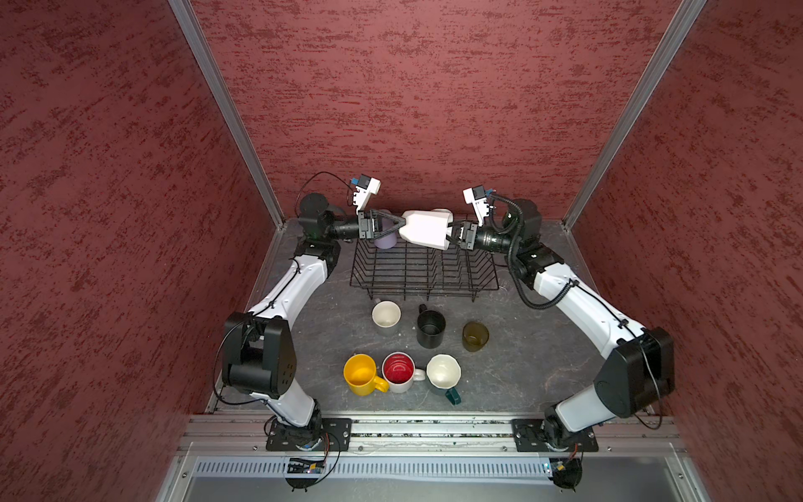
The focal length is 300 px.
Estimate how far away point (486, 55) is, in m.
0.799
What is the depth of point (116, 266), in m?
0.578
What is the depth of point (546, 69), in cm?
83.4
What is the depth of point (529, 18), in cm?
74.0
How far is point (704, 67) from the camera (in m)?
0.704
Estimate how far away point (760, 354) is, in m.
0.589
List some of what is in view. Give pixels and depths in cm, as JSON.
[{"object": "black mug", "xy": [430, 324], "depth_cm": 90.9}, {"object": "white mug green handle", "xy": [444, 370], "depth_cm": 82.6}, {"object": "white mug red inside", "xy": [399, 370], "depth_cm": 85.2}, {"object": "yellow mug", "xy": [360, 370], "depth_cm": 83.8}, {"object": "white mug grey outside", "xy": [384, 313], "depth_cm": 90.2}]
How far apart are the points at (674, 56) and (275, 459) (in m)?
1.424
